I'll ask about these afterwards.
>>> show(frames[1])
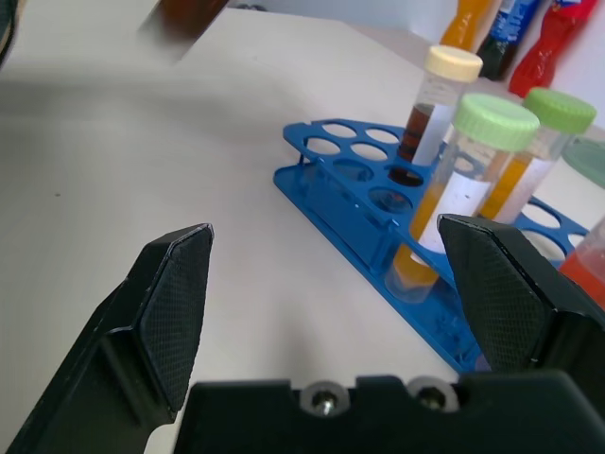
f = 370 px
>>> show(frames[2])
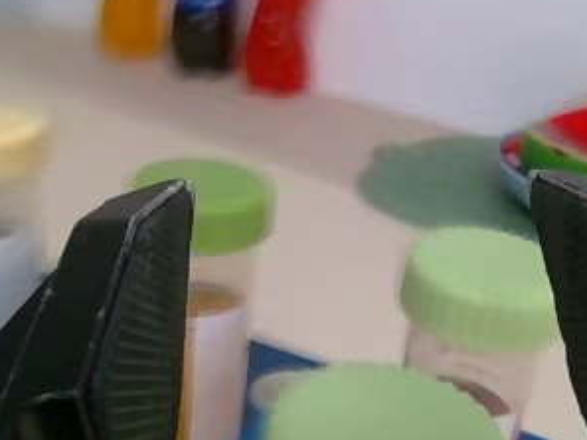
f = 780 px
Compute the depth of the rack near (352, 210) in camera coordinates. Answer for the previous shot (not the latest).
I'd say 9.3 in.

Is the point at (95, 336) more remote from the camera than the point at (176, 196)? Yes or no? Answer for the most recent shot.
no

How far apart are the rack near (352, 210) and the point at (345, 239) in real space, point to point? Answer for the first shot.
Roughly 0.9 in.

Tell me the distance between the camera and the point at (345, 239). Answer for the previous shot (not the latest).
It's 9.7 in away.

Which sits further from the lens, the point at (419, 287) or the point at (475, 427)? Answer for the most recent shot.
The point at (419, 287) sits farther back.

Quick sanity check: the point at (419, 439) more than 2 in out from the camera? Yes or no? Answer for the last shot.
yes

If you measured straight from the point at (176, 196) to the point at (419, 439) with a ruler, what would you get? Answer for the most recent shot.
~1.8 in

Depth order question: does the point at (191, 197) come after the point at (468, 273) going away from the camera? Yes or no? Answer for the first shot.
yes

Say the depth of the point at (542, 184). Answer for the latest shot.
4.2 in, roughly.

